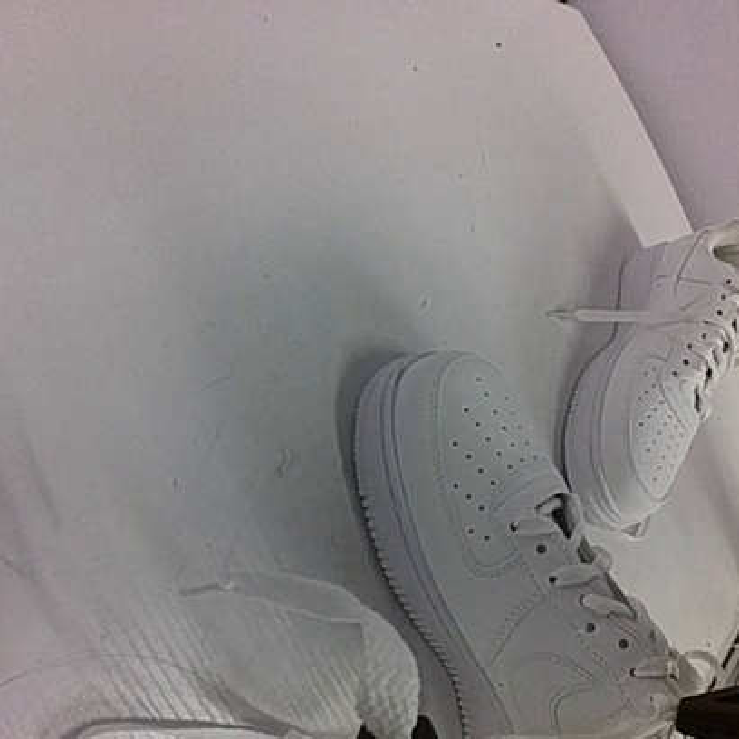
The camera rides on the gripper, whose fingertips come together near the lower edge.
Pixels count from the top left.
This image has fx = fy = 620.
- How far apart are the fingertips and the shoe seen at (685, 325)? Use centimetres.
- The shoe seen at (685, 325) is 36.6cm away.
